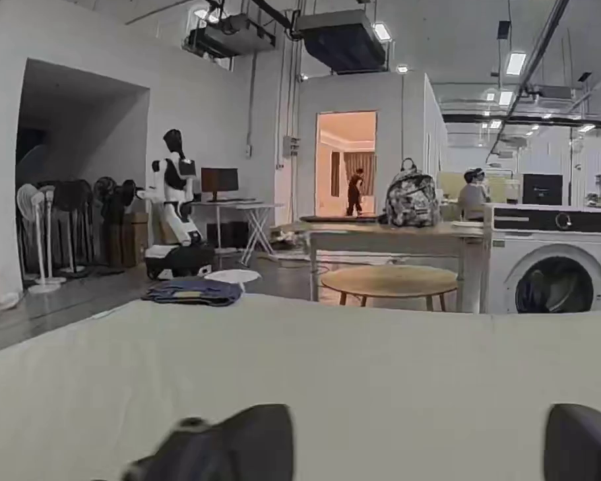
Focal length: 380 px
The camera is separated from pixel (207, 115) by 591.4cm.
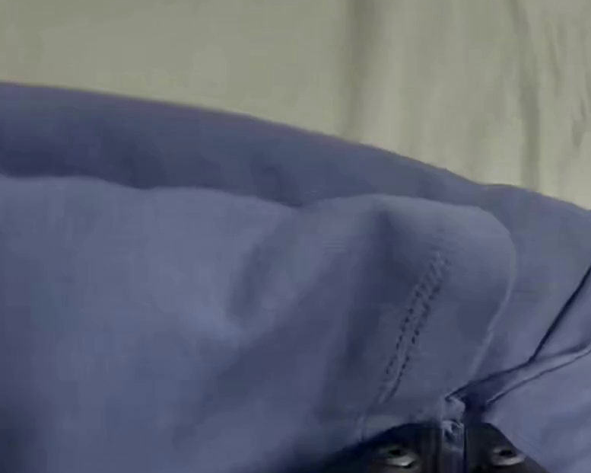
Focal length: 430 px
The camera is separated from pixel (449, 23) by 16.4cm.
